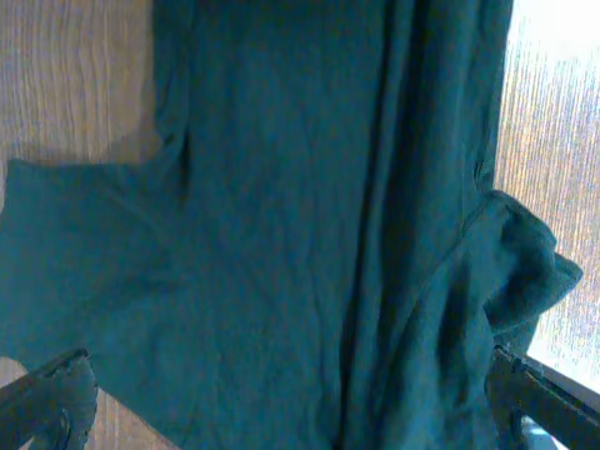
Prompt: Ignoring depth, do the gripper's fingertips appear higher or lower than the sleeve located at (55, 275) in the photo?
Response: lower

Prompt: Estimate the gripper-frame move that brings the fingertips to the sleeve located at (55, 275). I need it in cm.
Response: left: 15cm, down: 7cm and forward: 14cm

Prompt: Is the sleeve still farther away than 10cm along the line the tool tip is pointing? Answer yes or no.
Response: yes

